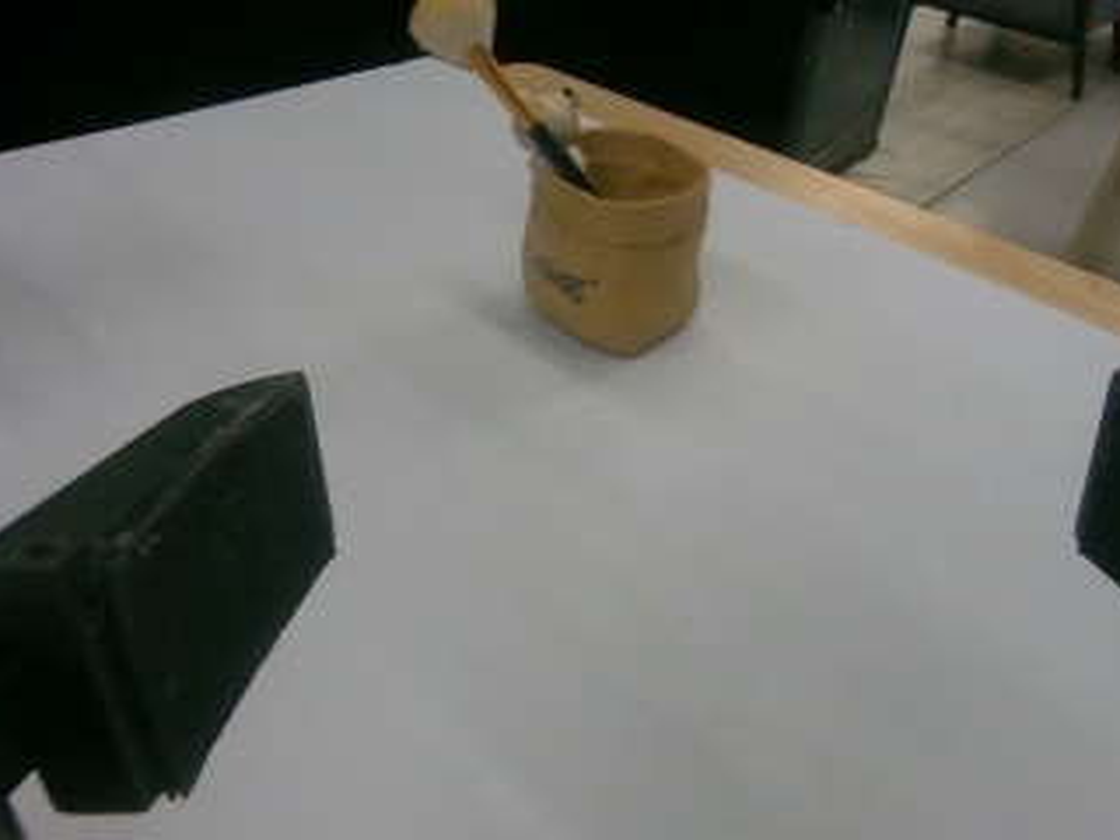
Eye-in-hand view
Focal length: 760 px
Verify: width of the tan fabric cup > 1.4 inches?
Yes

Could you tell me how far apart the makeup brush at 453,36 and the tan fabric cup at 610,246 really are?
About 3.7 inches

